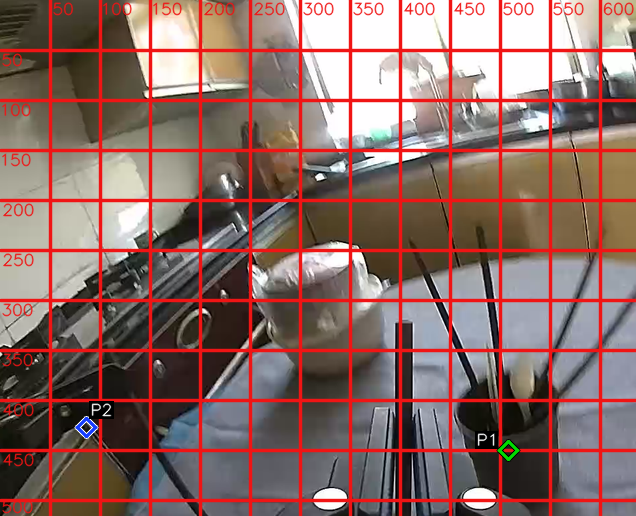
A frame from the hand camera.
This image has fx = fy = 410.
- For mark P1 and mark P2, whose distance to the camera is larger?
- Mark P2
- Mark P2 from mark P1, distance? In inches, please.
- Approximately 21.4 inches
